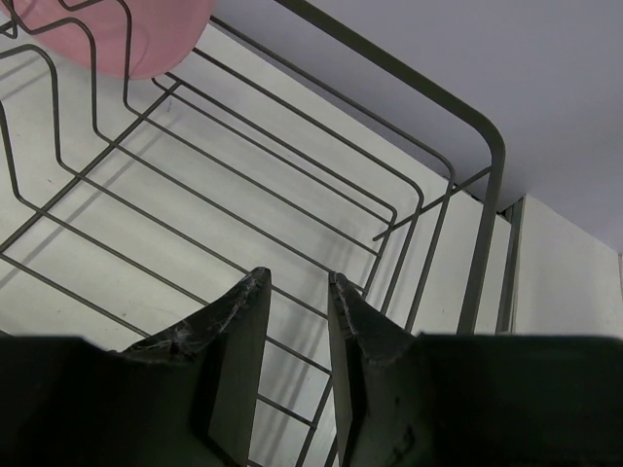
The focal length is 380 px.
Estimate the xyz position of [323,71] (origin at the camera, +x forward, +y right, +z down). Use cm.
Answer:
(41.4, 1.3, -18.0)

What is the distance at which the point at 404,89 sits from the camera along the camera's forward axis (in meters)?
0.395

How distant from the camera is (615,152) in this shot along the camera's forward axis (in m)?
0.358

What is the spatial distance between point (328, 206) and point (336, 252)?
42 millimetres

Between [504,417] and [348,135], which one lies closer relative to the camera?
[504,417]

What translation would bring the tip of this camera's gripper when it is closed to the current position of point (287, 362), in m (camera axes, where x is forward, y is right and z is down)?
(0.089, -0.009, 0.062)

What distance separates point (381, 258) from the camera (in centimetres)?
30.4

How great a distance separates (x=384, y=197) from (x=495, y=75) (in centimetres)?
15.7

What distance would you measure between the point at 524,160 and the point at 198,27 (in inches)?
13.45

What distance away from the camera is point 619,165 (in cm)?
36.5

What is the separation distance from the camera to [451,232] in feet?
1.153

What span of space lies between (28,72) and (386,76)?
0.310m

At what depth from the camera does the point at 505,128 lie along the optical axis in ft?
1.254

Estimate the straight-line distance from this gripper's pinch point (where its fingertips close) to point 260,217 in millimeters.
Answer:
143

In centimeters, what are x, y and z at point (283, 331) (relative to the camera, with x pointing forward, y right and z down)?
(24.8, -1.8, 6.1)

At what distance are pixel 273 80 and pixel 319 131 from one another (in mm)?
72

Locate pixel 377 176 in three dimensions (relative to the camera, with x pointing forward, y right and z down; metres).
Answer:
(0.352, 0.060, -0.056)

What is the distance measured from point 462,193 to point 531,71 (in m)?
0.123

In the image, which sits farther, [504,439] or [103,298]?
[103,298]

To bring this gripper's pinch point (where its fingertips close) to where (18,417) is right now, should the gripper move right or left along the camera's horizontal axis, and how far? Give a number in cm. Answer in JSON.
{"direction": "left", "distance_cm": 1.8}

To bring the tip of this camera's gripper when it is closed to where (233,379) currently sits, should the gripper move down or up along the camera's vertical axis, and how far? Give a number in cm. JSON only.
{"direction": "down", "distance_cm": 1.8}

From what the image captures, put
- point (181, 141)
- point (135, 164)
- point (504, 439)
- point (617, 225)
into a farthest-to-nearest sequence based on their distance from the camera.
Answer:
point (617, 225)
point (181, 141)
point (135, 164)
point (504, 439)

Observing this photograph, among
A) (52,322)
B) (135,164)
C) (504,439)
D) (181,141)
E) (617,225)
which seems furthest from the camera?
(617,225)

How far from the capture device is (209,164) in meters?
0.292

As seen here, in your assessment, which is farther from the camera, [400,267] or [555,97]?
[555,97]

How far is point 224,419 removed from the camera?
0.084 meters

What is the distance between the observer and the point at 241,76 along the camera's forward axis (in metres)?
0.349
